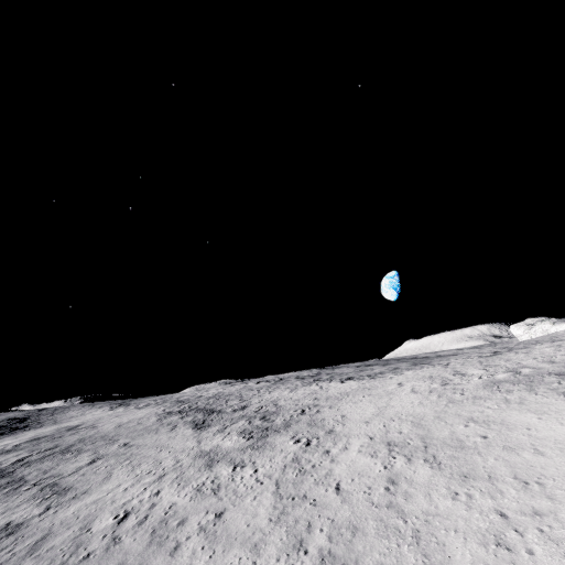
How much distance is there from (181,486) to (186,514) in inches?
139

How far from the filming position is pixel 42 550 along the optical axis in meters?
14.0

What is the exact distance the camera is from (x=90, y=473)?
23.0 m

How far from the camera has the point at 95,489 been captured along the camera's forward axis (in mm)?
19599

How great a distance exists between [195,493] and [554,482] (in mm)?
13888

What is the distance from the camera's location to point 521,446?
37.2 ft

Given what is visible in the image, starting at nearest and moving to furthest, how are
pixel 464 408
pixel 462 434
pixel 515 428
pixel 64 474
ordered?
pixel 515 428 → pixel 462 434 → pixel 464 408 → pixel 64 474

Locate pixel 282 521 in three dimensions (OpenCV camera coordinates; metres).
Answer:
(0.04, 8.11, 11.50)

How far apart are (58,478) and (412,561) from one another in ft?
78.3

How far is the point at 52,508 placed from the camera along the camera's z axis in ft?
59.6

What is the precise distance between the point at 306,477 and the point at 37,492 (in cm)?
1717

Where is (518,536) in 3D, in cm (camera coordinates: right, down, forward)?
(556, 603, 763)

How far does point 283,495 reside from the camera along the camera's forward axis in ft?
43.8

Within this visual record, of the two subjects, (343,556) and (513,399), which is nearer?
(343,556)

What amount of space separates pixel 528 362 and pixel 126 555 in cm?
2361

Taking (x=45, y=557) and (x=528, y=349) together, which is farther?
(x=528, y=349)

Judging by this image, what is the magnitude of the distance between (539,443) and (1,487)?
30694mm

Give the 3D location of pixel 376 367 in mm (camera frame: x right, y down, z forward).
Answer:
(18072, 16571, 65334)

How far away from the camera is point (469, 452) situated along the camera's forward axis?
12.2m

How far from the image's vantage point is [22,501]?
65.9ft

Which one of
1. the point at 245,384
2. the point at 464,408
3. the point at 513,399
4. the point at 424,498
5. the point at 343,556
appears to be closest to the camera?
the point at 343,556

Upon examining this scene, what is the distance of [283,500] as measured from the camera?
12.9 metres

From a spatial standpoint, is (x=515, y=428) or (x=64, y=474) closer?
(x=515, y=428)
